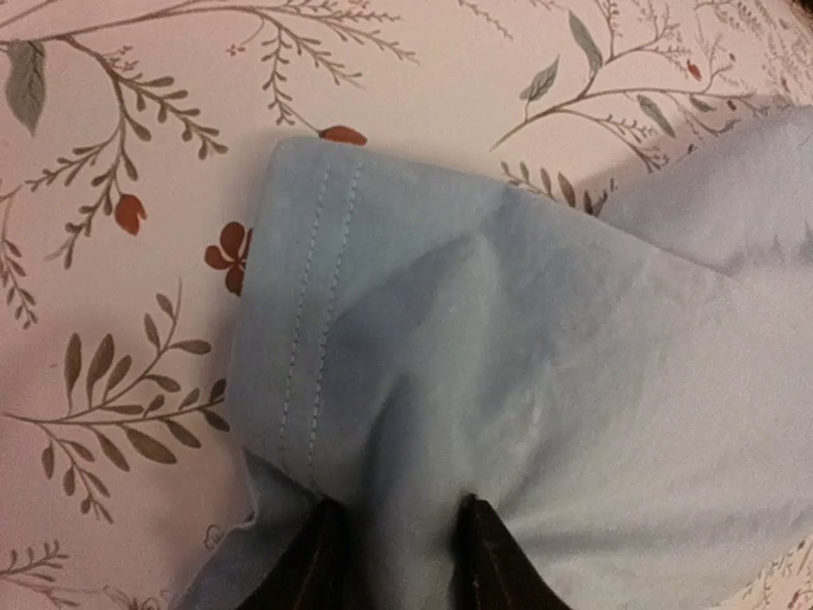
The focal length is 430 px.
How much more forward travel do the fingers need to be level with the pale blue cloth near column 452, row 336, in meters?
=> 0.024 m
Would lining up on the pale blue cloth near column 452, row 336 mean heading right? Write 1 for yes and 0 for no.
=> 1
